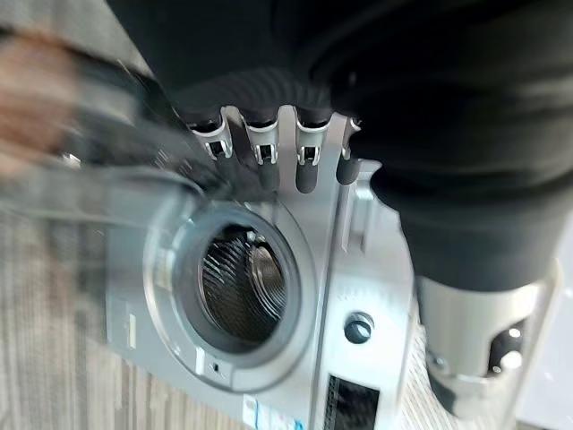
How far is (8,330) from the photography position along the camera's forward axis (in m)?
0.603

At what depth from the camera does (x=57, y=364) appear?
696 millimetres

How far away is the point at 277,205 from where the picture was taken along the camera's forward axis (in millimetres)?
504

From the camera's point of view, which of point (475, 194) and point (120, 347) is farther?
point (120, 347)

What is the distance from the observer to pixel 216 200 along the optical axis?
0.565m

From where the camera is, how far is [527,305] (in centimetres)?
12.5

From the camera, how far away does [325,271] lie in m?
0.464

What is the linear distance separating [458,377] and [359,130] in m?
0.182

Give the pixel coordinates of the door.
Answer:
[108, 171]

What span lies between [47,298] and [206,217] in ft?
1.458

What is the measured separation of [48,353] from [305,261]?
0.687 meters

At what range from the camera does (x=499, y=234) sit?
0.065 metres

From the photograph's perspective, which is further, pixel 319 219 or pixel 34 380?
pixel 34 380

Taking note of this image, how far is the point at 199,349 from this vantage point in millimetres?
634

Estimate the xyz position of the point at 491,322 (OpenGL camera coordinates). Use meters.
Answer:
(0.094, -0.043, -0.132)

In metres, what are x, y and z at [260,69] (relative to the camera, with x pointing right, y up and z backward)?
(-0.007, 0.035, -0.061)

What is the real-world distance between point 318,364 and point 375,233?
247mm

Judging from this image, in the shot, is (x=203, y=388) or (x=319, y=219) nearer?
(x=319, y=219)
